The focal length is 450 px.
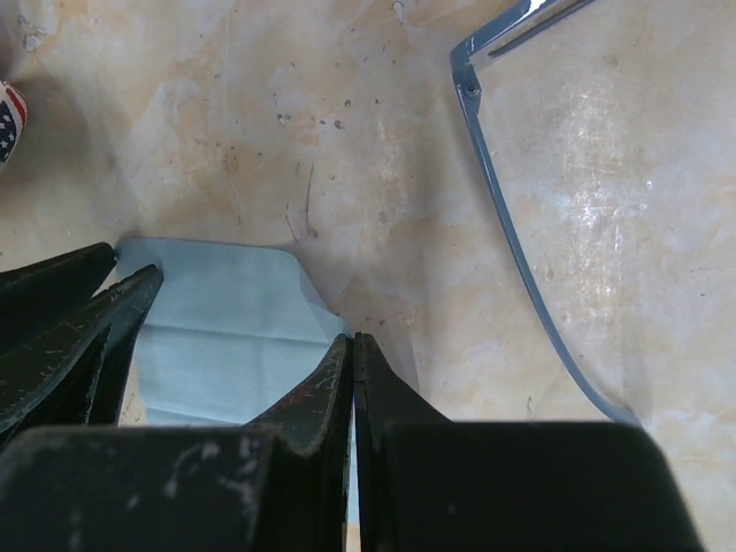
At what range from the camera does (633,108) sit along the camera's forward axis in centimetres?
13.5

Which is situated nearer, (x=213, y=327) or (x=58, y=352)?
(x=58, y=352)

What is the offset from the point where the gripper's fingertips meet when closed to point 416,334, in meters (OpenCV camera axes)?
(0.023, 0.001, 0.028)

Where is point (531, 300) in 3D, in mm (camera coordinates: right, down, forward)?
(59, 8, 163)

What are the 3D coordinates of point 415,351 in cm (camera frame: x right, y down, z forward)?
(1.9, 2.9, 18.0)

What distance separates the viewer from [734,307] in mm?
149

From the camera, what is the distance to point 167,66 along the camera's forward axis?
160mm

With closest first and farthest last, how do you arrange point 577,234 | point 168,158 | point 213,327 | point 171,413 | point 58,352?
point 58,352 < point 577,234 < point 168,158 < point 213,327 < point 171,413

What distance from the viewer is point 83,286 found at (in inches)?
6.99

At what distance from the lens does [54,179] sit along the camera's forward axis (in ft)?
0.614

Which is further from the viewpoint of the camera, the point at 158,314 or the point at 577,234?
the point at 158,314

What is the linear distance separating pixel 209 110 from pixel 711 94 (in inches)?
6.34

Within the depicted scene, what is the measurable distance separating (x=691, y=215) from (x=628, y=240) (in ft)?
0.063

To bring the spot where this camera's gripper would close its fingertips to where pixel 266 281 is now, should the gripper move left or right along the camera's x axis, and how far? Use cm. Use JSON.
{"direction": "left", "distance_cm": 3.7}

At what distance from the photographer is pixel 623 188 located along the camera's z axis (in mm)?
143

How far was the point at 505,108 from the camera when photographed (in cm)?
14.2

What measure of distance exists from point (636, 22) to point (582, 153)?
0.123 feet

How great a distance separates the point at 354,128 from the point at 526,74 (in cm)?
5.7

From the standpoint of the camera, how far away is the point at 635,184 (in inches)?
5.59

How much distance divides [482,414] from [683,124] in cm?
12.3

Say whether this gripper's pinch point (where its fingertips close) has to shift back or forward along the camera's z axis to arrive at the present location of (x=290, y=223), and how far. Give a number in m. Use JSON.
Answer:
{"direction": "forward", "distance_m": 0.023}

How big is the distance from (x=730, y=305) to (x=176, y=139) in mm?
204

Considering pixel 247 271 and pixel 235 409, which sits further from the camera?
pixel 235 409

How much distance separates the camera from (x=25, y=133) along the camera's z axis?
0.182m

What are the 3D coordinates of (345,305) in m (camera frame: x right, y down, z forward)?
(-0.009, 0.010, 0.180)

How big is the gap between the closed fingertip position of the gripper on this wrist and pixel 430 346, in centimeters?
4.1

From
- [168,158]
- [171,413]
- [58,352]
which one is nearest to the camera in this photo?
[58,352]
